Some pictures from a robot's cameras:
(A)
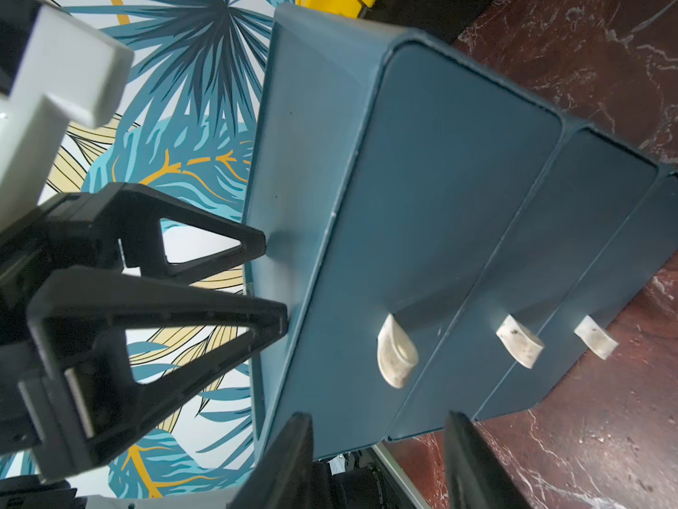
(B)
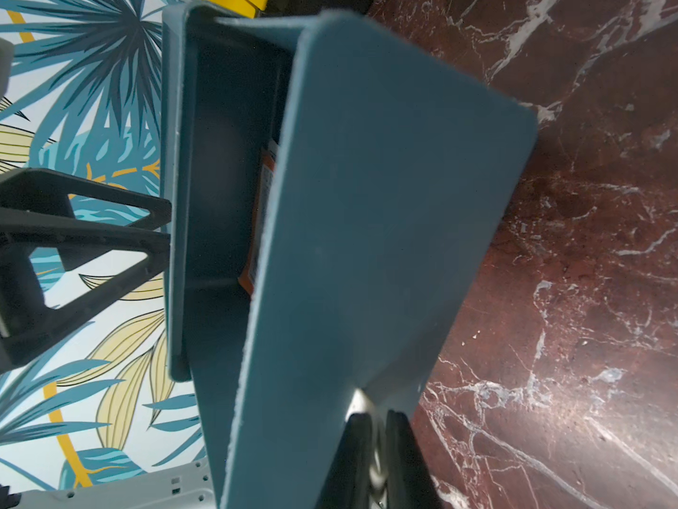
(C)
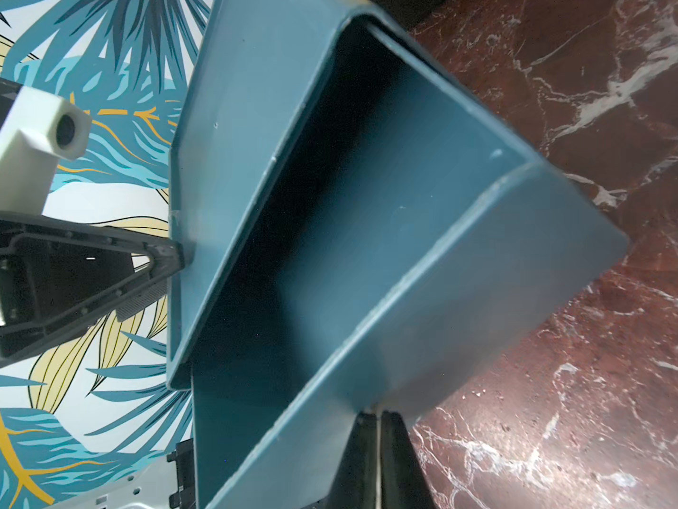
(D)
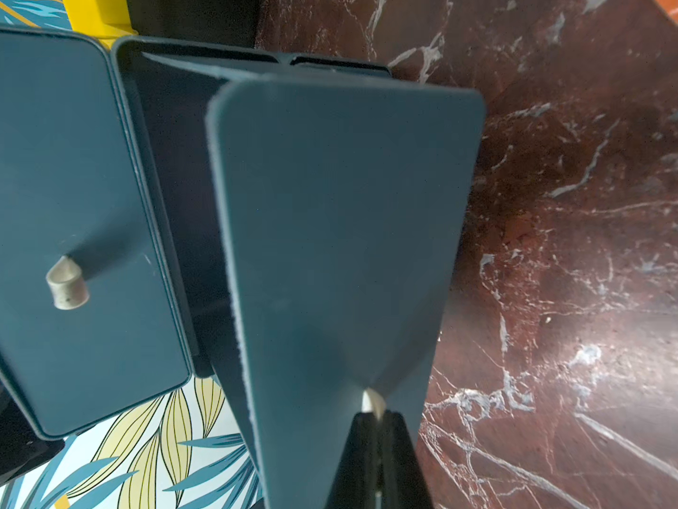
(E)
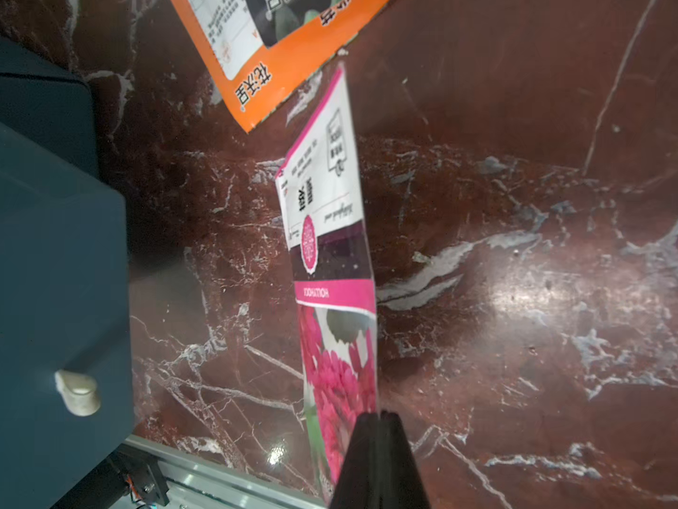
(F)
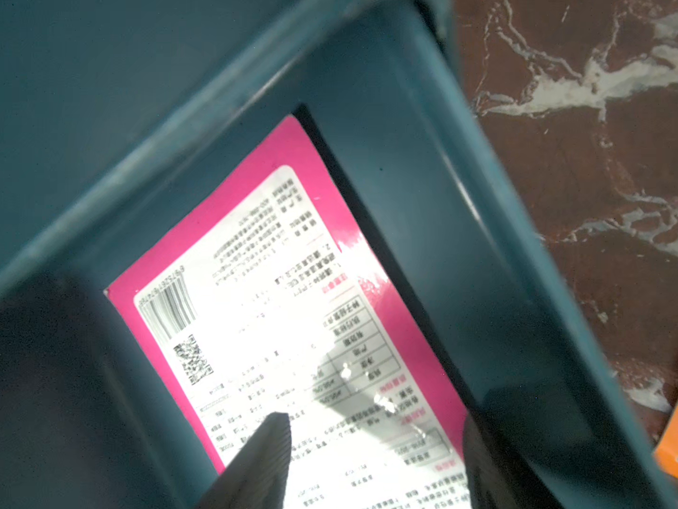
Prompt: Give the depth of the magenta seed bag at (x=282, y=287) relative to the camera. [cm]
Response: 11.3

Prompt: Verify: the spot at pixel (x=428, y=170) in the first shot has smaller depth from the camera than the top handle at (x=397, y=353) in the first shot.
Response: Yes

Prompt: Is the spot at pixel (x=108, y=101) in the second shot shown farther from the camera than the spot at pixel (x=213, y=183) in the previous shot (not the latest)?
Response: Yes

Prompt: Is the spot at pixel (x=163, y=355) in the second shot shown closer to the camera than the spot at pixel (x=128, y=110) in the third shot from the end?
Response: No

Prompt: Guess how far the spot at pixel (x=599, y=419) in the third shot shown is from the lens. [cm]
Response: 19.6

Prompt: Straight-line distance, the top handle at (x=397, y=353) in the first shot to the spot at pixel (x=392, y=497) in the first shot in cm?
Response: 40.1

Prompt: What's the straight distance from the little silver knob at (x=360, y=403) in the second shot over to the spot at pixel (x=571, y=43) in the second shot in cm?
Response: 25.4

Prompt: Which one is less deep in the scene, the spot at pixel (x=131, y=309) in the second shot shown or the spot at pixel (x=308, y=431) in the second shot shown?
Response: spot at pixel (x=308, y=431) in the second shot shown

